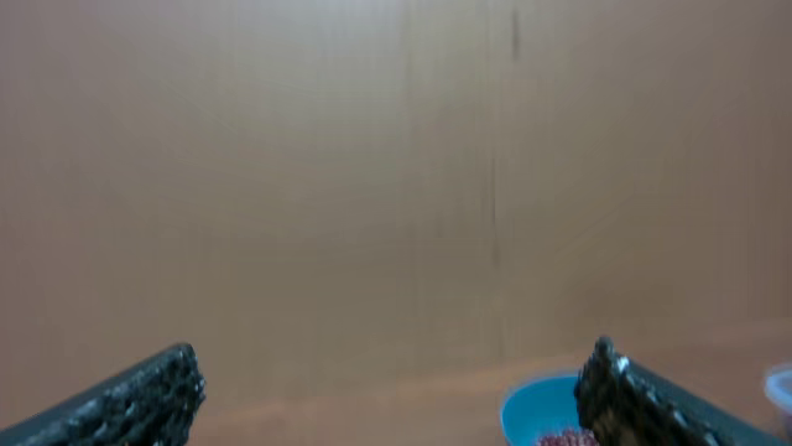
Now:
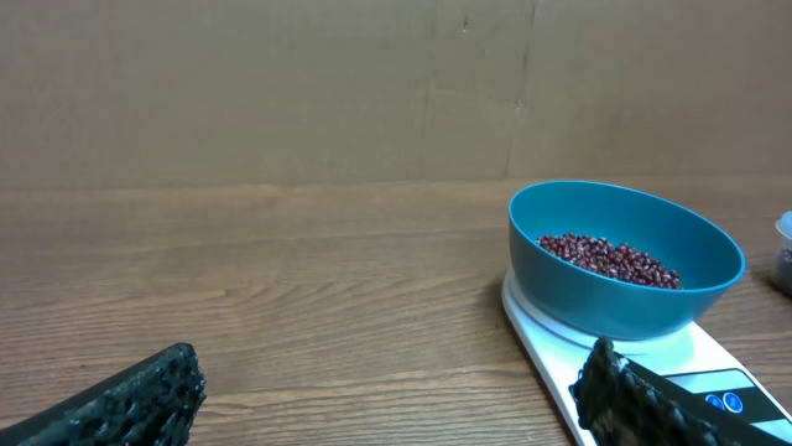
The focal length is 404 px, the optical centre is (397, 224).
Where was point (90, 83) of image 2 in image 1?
[118, 325]
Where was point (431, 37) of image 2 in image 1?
[410, 247]
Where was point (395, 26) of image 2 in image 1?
[379, 243]
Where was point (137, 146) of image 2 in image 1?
hidden
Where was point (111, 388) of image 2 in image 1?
on the gripper
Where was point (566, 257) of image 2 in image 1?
out of view
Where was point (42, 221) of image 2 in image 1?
out of view
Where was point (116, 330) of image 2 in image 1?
out of view
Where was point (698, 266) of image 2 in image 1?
out of view
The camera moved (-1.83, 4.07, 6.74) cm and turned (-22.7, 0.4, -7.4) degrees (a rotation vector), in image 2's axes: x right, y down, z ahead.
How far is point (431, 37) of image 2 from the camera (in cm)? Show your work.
Match in image 1: (410, 247)
Lens distortion: small
With the camera's turn undone = (410, 247) rotated by (22.7, -0.4, 7.4) degrees = (415, 83)
Disparity in y = 83 − 37 = 46 px
Pixels from centre = 83 − 224 = -141 px
Depth = (focal length × move down − pixels from centre × move ahead) ÷ disparity = (404 × 4.07 − (-141) × 6.74) ÷ 46 = (1644.28 − (-950.34)) ÷ 46 = 2594.62 ÷ 46 = 56.4 cm
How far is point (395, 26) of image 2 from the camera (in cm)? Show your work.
Match in image 1: (379, 243)
Lens distortion: small
With the camera's turn undone = (379, 243) rotated by (22.7, -0.4, 7.4) degrees = (383, 74)
Disparity in y = 74 − 26 = 48 px
Pixels from centre = 74 − 224 = -150 px
Depth = (focal length × move down − pixels from centre × move ahead) ÷ disparity = (404 × 4.07 − (-150) × 6.74) ÷ 48 = (1644.28 − (-1011)) ÷ 48 = 2655.28 ÷ 48 = 55.3 cm
